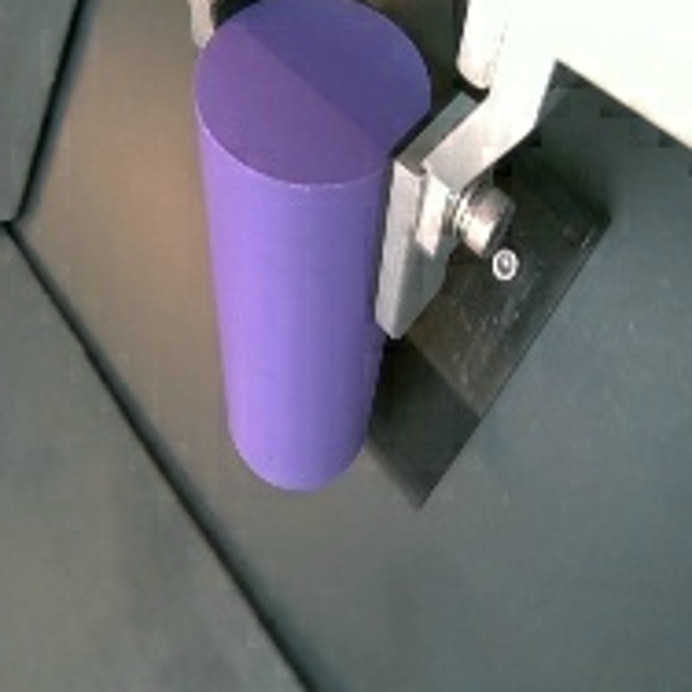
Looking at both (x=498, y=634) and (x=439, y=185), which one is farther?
(x=498, y=634)

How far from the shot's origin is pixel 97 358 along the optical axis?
361 mm

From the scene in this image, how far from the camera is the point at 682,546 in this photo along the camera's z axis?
22.7cm

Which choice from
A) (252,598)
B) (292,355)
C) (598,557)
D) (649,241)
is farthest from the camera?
(252,598)

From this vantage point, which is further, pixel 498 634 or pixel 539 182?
pixel 498 634

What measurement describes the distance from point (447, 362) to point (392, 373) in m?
0.024

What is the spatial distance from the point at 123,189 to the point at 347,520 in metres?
0.196

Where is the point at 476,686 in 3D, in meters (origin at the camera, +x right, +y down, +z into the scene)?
(0.059, 0.117, 0.271)

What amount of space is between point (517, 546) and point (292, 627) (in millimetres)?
129

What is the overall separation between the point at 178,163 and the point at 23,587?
19.8cm

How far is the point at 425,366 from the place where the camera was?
0.831ft

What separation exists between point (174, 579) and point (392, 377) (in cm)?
15.9

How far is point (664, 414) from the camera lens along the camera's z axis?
22.4cm

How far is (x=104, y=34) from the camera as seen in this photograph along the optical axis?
0.324 meters

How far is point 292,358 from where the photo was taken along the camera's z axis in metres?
0.143

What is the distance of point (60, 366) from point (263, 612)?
172mm

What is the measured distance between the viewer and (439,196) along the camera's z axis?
10.4cm

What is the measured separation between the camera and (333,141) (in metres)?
0.114

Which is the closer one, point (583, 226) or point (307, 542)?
point (583, 226)

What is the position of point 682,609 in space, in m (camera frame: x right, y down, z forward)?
(0.127, 0.074, 0.229)

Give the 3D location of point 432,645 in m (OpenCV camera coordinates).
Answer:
(0.040, 0.106, 0.279)

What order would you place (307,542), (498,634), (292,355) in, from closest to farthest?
(292,355) < (498,634) < (307,542)

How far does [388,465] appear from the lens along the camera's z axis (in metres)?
0.236
